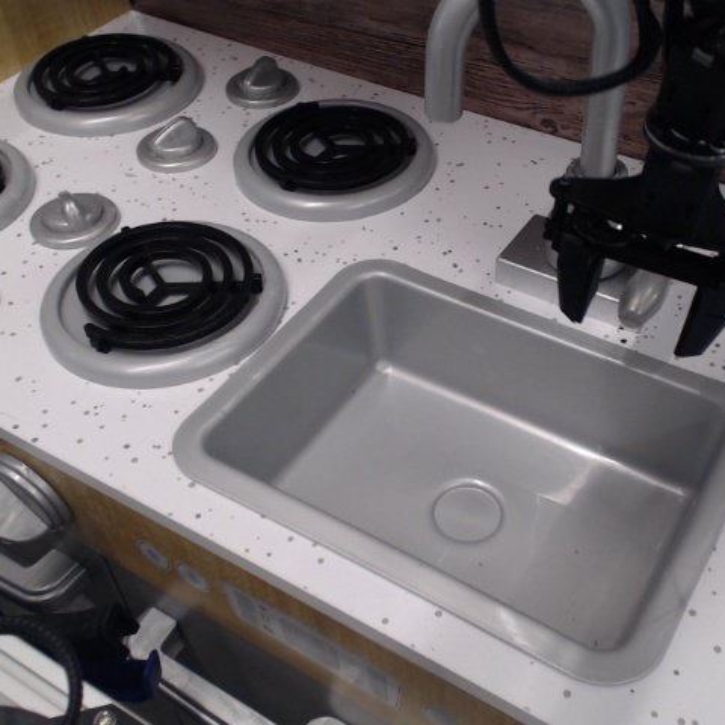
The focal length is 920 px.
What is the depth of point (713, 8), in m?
0.274
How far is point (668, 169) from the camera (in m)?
0.357
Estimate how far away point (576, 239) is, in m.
0.396
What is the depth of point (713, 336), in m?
0.403
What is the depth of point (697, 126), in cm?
33.8
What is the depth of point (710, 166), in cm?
34.2
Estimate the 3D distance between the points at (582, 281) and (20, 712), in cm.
27.1
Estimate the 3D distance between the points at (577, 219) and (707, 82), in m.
0.090
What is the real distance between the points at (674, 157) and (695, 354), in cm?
10.6
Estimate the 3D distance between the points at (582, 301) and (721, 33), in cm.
13.2
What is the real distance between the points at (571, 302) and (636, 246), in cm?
4.2
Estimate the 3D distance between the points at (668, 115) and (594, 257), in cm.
7.8
